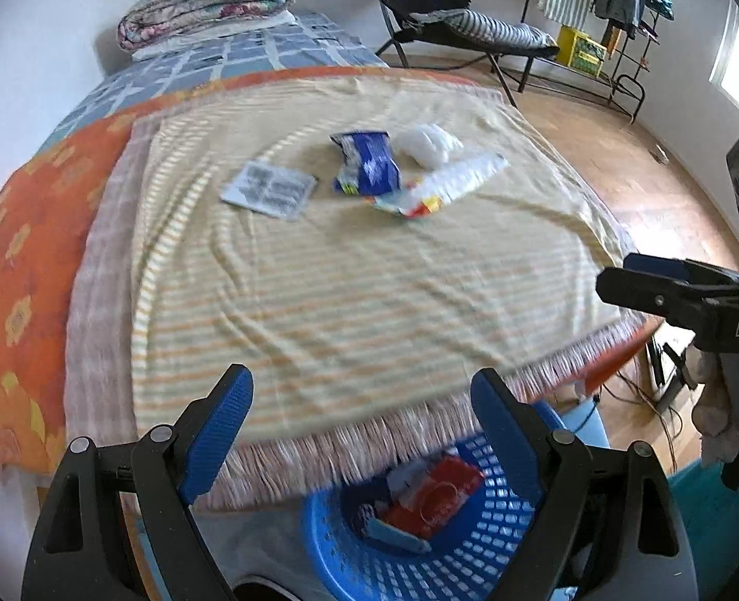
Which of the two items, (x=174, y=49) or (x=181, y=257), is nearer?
(x=181, y=257)

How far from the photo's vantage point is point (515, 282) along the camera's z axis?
253 millimetres

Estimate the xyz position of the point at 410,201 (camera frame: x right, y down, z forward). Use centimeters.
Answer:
(3.7, -8.7, 26.7)

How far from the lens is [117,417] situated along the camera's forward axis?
161 mm

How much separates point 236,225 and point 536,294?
0.877ft

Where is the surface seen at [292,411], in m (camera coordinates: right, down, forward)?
(-0.047, 0.069, 0.184)

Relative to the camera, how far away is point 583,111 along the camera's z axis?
4.758 ft

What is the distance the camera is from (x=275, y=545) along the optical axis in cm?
30.7

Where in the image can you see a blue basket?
[501,541]

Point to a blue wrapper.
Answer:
(368,162)

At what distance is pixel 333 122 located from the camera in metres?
0.345

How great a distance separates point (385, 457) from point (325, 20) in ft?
4.945

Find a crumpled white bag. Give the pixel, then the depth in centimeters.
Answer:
(426, 143), 29.5 centimeters

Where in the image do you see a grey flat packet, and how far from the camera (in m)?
(270, 188), 0.272 m

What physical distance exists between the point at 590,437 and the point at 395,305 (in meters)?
0.553

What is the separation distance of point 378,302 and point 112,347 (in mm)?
213

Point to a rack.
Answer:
(632,111)

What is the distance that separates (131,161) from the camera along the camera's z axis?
0.296 meters

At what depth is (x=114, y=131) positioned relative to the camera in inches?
14.25

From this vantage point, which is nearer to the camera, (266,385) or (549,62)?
(266,385)

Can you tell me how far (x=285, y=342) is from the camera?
0.206 metres

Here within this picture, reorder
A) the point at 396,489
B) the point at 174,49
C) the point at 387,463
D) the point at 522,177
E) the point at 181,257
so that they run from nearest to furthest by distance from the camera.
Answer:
1. the point at 387,463
2. the point at 181,257
3. the point at 522,177
4. the point at 396,489
5. the point at 174,49

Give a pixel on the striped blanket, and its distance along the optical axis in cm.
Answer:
(357, 280), 23.5 cm
